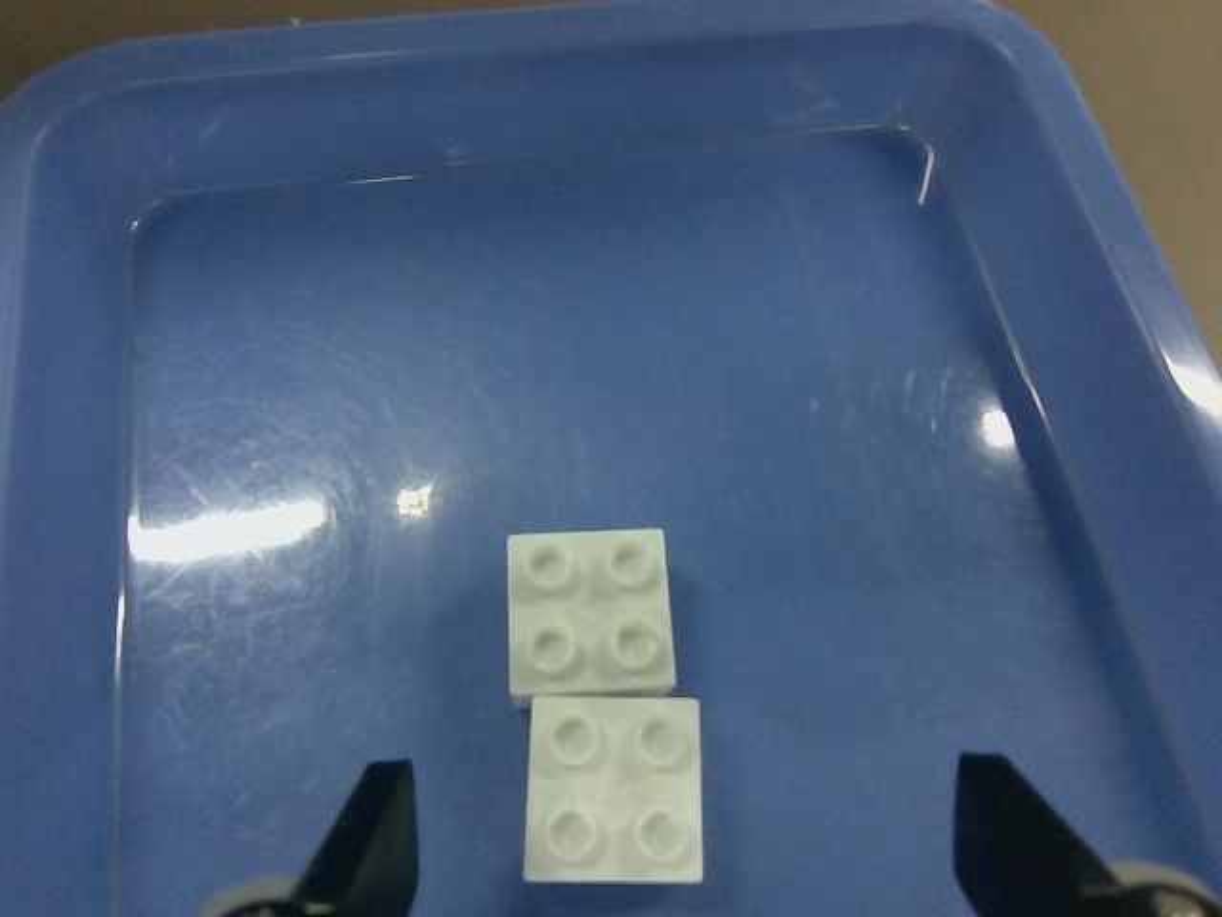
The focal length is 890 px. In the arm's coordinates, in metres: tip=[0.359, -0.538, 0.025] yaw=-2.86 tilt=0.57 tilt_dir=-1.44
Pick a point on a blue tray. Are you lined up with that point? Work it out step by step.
Blue tray: pixel (787, 285)
Going straight down, the gripper lands at: (675, 782)
Gap right in the image ≈ 0.038 m
Gap up in the image ≈ 0.124 m
Image right, in the arm's axes = (cos(yaw), sin(yaw)) = (cos(-2.86), sin(-2.86)) = (-0.961, -0.278)
Image up, in the arm's axes = (-sin(yaw), cos(yaw)) = (0.278, -0.961)
Move = gap right * image right + gap up * image up = 0.038 * (-0.961, -0.278) + 0.124 * (0.278, -0.961) = (-0.002, -0.130) m
Goal = tip + move = (0.359, -0.538) + (-0.002, -0.130) = (0.357, -0.668) m
Distance to move = sqrt((-0.002)^2 + (-0.130)^2) = 0.130 m
Lined up (within 0.02 m)? 0.130 >= 0.02, so no
